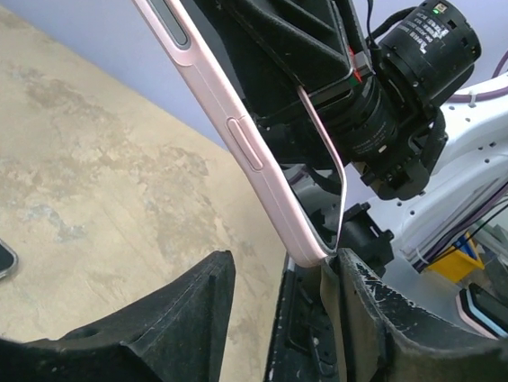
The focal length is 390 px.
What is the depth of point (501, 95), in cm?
37.3
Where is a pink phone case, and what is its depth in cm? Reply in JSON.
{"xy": [194, 60], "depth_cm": 10.6}
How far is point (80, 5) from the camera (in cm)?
64.6
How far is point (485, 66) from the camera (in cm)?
64.1
